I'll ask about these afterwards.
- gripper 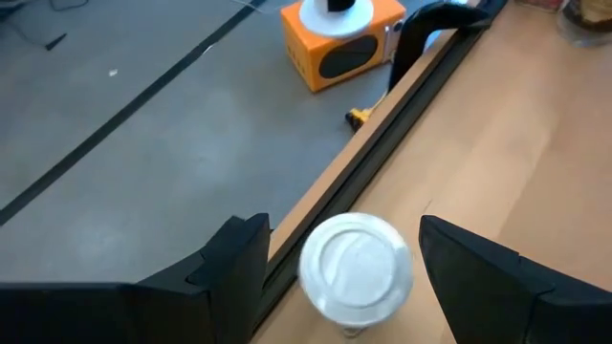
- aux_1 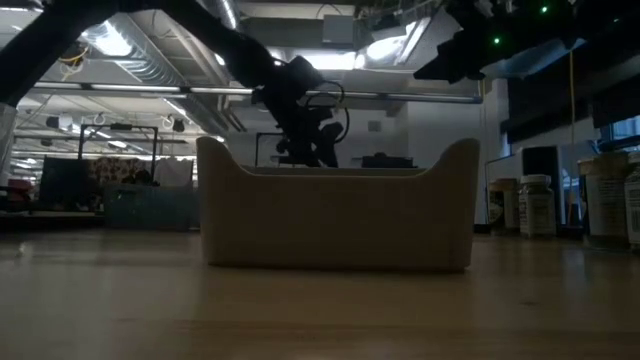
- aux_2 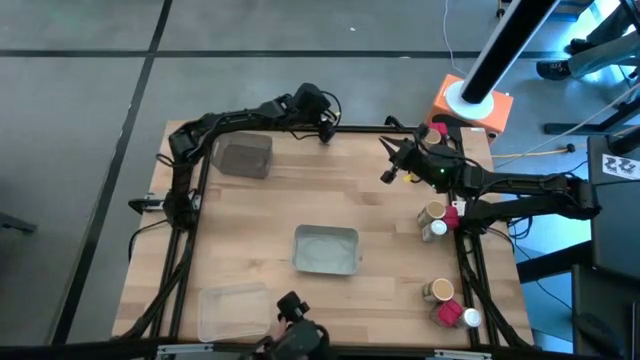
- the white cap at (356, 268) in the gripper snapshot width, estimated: 44 mm.
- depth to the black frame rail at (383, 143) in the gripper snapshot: 256 mm.
